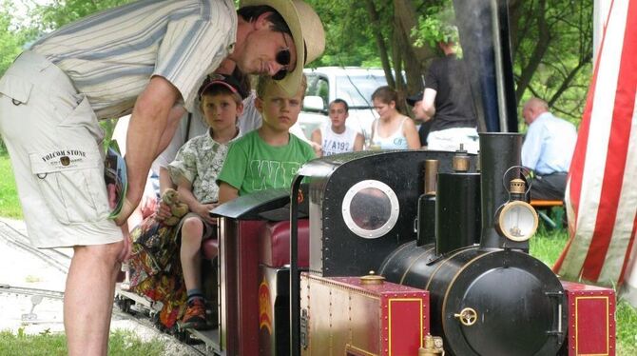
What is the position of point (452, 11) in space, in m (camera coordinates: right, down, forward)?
(1.39, -1.73, 11.16)

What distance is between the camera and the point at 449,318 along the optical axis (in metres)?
3.54

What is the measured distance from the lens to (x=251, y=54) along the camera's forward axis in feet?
14.2

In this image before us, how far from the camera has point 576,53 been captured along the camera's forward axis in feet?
55.2

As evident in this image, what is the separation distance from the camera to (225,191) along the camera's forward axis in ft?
17.8

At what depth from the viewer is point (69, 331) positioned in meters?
3.90

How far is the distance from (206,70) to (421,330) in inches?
50.2

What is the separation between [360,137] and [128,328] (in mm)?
4411

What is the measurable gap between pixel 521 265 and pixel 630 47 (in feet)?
11.2

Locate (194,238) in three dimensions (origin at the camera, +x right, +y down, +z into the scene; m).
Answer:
(-0.67, 0.33, 5.80)

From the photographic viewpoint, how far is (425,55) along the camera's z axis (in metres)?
12.0

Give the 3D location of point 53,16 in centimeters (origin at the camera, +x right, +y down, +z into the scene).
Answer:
(-249, -152, 1006)

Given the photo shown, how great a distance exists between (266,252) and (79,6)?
5055 millimetres

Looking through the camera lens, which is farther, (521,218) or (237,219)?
(237,219)

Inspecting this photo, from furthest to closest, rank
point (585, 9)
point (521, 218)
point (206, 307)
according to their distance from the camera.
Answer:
point (585, 9), point (206, 307), point (521, 218)

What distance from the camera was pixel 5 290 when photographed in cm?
805

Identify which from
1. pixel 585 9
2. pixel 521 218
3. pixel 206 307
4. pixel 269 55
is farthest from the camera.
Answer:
pixel 585 9

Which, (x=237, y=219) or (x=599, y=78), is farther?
(x=599, y=78)

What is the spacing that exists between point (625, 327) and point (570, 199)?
1050mm

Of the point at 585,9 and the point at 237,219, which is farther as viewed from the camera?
the point at 585,9

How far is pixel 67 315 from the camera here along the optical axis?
3896mm

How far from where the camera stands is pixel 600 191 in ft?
22.1

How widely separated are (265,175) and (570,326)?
217 cm
